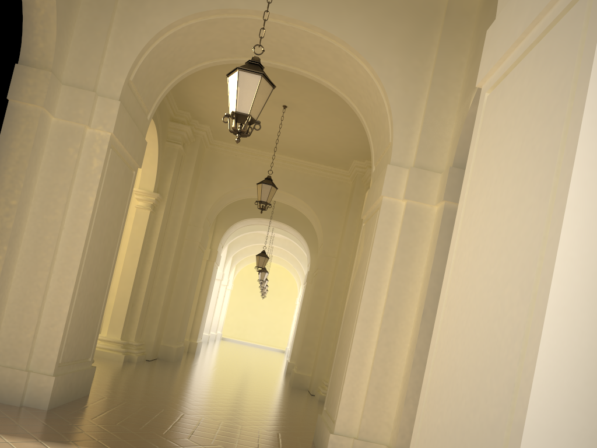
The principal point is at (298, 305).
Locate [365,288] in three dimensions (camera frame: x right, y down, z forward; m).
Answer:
(0.88, -0.22, 6.65)

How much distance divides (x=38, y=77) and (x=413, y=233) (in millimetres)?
4932

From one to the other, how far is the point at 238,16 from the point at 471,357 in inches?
240

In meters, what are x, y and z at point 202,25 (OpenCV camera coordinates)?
(-1.32, -3.81, 6.96)

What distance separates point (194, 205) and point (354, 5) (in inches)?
360

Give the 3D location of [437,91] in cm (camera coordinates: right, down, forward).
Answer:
(183, -281, 671)

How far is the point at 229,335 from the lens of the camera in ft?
136

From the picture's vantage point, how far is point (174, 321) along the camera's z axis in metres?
14.9

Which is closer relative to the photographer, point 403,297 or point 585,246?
point 585,246

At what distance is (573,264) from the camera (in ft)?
7.06

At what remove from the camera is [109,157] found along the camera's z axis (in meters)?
6.66

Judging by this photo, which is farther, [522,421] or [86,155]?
[86,155]

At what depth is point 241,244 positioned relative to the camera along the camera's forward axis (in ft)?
94.0

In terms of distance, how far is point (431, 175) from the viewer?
6624 millimetres

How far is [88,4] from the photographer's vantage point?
21.3 feet

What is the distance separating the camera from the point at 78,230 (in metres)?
6.45

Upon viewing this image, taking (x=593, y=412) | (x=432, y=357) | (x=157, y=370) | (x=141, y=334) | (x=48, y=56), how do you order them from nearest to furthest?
(x=593, y=412), (x=432, y=357), (x=48, y=56), (x=157, y=370), (x=141, y=334)

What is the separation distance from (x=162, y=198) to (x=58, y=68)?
6.98 m

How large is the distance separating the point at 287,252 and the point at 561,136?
100 ft

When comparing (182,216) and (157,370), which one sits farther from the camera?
(182,216)

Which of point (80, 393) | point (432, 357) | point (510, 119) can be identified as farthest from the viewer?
point (80, 393)

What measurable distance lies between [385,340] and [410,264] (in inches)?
40.7

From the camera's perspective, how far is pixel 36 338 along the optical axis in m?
6.36
